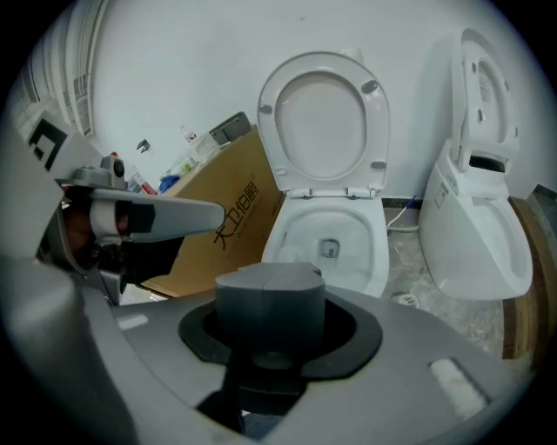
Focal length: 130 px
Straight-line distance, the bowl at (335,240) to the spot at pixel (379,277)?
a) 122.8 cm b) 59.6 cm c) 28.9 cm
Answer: c
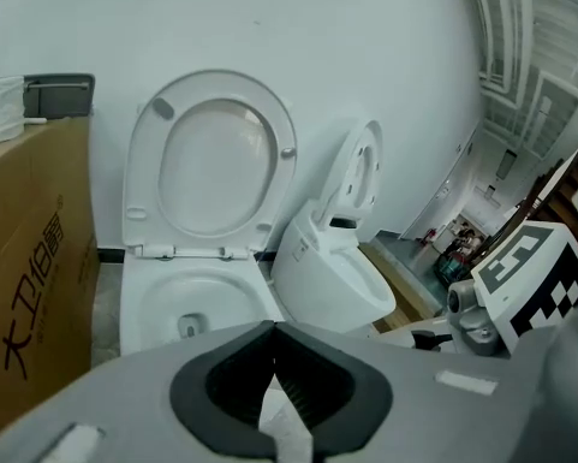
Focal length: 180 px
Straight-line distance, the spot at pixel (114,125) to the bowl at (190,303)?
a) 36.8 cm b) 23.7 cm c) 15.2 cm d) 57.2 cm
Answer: d
